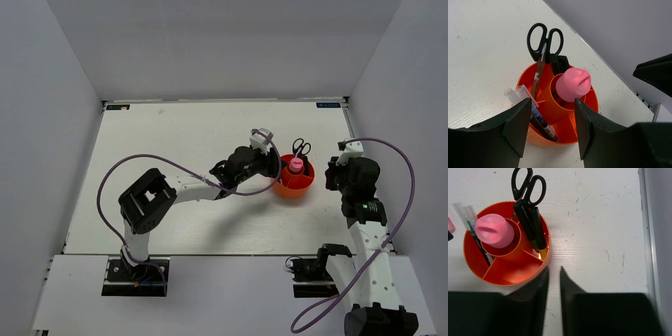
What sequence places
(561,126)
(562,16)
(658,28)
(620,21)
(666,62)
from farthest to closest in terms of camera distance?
1. (562,16)
2. (620,21)
3. (658,28)
4. (561,126)
5. (666,62)

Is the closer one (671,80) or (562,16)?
(671,80)

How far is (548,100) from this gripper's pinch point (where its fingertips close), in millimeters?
55

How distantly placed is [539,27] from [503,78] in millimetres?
217

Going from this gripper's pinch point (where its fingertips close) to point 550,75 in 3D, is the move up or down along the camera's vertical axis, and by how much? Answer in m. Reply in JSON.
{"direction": "up", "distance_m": 0.034}

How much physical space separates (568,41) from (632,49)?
219 mm

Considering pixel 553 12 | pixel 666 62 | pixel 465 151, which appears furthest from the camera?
pixel 553 12

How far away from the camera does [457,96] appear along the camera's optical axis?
9.92 inches

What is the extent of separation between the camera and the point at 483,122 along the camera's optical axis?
0.081 m

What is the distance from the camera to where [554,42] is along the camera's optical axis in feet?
1.388

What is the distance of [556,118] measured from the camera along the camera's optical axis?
227 millimetres

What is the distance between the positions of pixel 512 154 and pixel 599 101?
1.099 feet

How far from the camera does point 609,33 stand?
477 mm

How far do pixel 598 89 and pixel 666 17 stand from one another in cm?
26.4

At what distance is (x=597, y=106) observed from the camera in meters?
0.252

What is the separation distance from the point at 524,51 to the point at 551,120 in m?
0.211

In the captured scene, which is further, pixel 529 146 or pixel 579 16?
pixel 579 16

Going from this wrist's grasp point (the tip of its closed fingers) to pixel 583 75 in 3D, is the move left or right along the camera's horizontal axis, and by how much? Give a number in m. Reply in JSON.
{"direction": "right", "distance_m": 0.040}

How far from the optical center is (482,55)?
307 mm

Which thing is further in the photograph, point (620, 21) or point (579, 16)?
point (579, 16)

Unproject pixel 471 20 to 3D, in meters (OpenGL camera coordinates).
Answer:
(-0.213, 0.161, -0.337)

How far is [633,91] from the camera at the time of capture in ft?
1.701

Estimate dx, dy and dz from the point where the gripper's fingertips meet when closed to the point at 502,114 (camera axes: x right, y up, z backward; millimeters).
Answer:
(-33, -4, 53)

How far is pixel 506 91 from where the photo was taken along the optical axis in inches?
11.51

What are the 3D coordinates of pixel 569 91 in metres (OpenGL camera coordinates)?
(0.016, -0.008, -0.176)

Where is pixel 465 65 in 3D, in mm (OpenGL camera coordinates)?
(-191, 41, -283)

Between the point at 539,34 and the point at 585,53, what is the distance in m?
0.162
